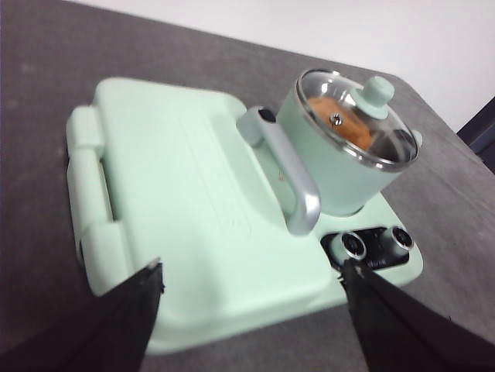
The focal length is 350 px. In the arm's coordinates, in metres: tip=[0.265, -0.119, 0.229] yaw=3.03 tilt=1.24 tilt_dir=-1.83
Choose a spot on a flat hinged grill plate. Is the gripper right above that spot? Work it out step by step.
Flat hinged grill plate: at (179, 201)
Where the gripper would land: below the picture
Gap right in the picture ~ -0.021 m
Gap up in the picture ~ 0.130 m
Picture right, in the arm's axes = (cos(yaw), sin(yaw)) = (cos(3.03), sin(3.03)) = (-0.994, 0.111)
Picture up, in the arm's axes = (-sin(yaw), cos(yaw)) = (-0.111, -0.994)
Move = gap right * picture right + gap up * picture up = -0.021 * (-0.994, 0.111) + 0.130 * (-0.111, -0.994) = (0.006, -0.132) m
Target = tip + move = (0.265, -0.119) + (0.006, -0.132) = (0.271, -0.251) m
Length of the move = sqrt(0.006**2 + (-0.132)**2) = 0.132 m
Lined up (within 0.02 m)? 0.132 >= 0.02, so no
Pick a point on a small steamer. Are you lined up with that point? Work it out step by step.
Small steamer: at (332, 166)
Where the gripper would land: below the picture
Gap right in the picture ~ 0.117 m
Gap up in the picture ~ 0.205 m
Picture right, in the arm's axes = (cos(yaw), sin(yaw)) = (cos(3.03), sin(3.03)) = (-0.994, 0.111)
Picture up, in the arm's axes = (-sin(yaw), cos(yaw)) = (-0.111, -0.994)
Move = gap right * picture right + gap up * picture up = 0.117 * (-0.994, 0.111) + 0.205 * (-0.111, -0.994) = (-0.139, -0.191) m
Target = tip + move = (0.265, -0.119) + (-0.139, -0.191) = (0.126, -0.310) m
Length of the move = sqrt((-0.139)**2 + (-0.191)**2) = 0.236 m
Lined up (within 0.02 m)? 0.236 >= 0.02, so no
